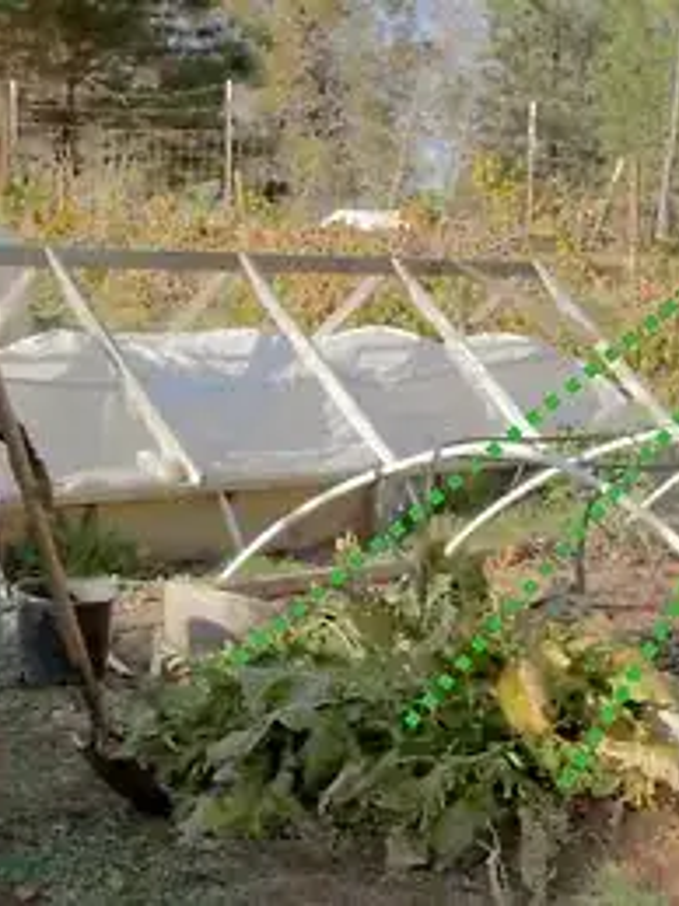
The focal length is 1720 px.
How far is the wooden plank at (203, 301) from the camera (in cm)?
786.1
